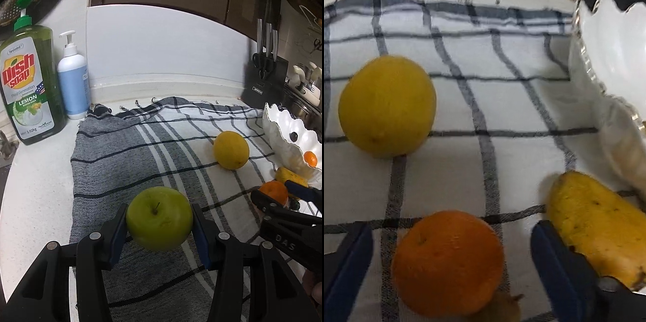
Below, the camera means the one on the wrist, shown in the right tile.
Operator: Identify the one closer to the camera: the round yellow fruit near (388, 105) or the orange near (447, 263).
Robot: The orange
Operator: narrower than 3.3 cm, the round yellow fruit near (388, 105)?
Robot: Nope
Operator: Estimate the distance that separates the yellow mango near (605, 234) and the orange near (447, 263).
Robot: 7.5 cm
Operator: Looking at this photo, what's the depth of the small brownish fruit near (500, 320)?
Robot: 10.7 cm
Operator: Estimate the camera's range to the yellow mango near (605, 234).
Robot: 11.9 cm
